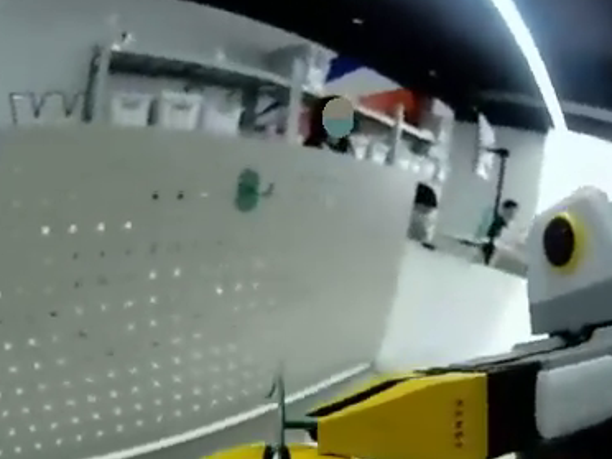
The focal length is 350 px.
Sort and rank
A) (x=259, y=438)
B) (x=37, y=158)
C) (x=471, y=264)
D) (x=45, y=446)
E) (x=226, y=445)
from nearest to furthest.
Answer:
1. (x=37, y=158)
2. (x=45, y=446)
3. (x=226, y=445)
4. (x=259, y=438)
5. (x=471, y=264)

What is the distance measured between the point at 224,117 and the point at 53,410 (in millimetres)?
2308

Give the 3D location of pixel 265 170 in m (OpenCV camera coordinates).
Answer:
(-0.043, -0.066, 0.380)

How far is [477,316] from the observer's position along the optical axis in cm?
99.7

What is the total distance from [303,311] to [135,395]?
0.25 m

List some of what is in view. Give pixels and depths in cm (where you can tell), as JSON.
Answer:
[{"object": "thin metal wire", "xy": [278, 410]}, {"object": "white perforated pegboard", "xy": [135, 305], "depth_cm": 30.6}]

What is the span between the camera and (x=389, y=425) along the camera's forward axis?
81 mm

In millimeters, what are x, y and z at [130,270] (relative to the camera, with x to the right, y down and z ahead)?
(-163, 35, 297)

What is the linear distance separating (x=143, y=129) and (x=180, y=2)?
301.3 centimetres

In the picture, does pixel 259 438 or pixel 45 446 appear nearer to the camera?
pixel 45 446

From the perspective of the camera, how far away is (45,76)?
6.136 ft

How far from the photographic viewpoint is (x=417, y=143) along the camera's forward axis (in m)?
4.42

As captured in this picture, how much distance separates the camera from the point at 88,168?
0.25 m

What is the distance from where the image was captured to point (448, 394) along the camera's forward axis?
0.258 ft

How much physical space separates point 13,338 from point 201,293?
0.20m

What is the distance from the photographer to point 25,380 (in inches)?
9.09

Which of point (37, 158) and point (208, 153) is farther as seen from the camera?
point (208, 153)

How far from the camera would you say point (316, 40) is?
135.16 inches
